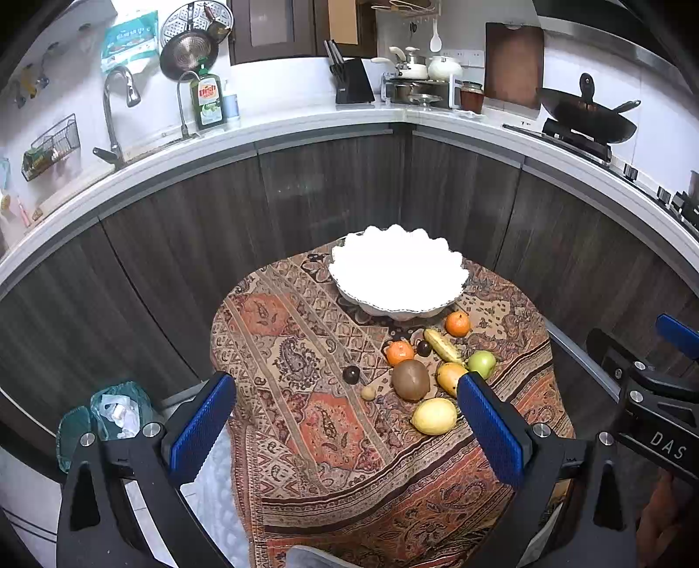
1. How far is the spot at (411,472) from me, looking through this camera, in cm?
Somewhere near 29.6 centimeters.
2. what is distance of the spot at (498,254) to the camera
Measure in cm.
Around 61.1 centimeters.
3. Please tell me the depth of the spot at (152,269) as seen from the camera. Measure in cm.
Depth: 53.0 centimeters.
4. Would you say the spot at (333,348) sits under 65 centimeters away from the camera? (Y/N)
Y
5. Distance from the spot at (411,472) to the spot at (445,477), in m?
It's about 0.052 meters.
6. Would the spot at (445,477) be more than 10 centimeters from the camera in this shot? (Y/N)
Y
